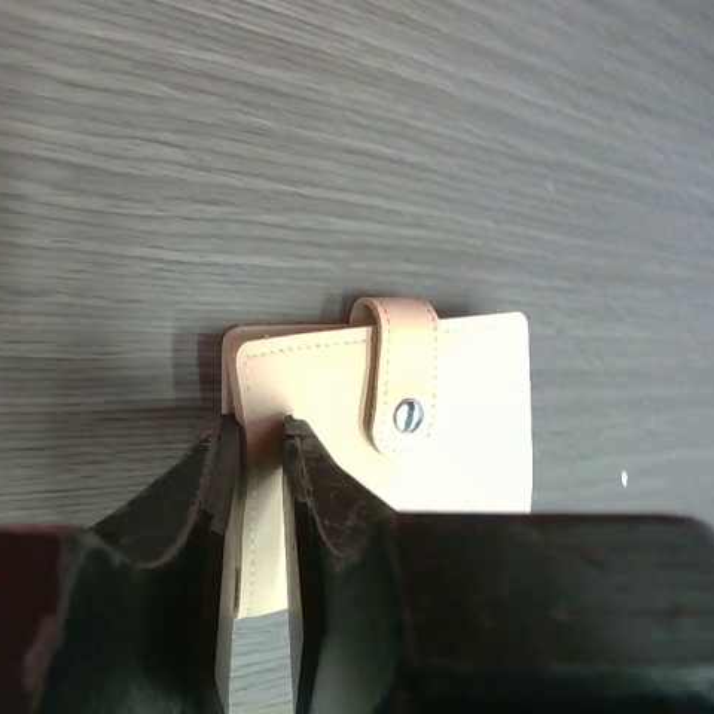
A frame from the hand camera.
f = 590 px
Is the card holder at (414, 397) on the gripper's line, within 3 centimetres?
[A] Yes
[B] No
B

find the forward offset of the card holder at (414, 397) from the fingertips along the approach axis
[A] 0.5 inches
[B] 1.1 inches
A

